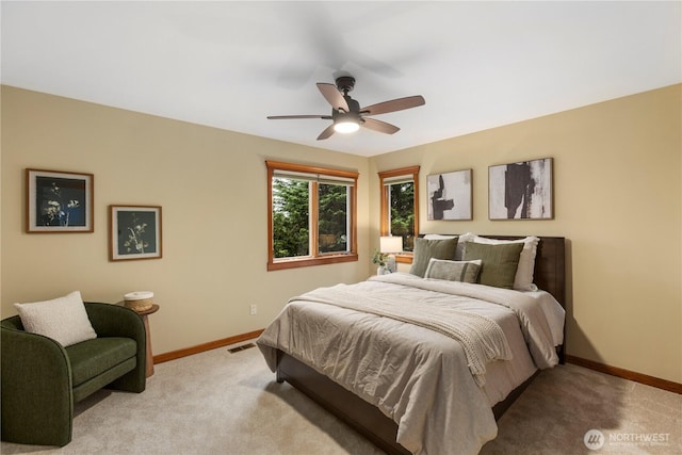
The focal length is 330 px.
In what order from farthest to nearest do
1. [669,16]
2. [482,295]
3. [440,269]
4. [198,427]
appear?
[440,269]
[482,295]
[198,427]
[669,16]

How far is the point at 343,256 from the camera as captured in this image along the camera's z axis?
16.1 ft

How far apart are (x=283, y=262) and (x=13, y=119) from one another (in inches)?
110

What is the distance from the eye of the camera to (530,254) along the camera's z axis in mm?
3160

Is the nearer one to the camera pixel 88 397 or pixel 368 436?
pixel 368 436

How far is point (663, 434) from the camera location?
2.12 meters

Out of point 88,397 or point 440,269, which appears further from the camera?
point 440,269

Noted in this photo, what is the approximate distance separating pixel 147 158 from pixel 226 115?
872 mm

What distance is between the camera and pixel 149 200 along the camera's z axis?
3.24m

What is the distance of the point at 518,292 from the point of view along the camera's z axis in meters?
2.86

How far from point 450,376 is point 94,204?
3.18 m

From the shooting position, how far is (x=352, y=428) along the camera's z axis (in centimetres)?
220

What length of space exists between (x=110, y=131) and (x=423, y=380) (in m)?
3.32

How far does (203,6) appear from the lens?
1.68 meters

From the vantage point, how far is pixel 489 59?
7.29ft

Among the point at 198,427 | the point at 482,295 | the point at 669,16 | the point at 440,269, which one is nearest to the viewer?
the point at 669,16

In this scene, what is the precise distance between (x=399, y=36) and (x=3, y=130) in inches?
120

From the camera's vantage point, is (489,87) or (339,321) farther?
(489,87)

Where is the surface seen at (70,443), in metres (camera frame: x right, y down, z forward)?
(-1.69, 1.35, 2.05)

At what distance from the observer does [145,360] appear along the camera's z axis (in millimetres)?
2670

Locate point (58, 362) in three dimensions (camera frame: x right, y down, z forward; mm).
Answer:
(-1737, 831, 2018)

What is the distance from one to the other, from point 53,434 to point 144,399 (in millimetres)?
610

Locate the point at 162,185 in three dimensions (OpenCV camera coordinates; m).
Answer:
(-1.80, -0.42, 3.31)
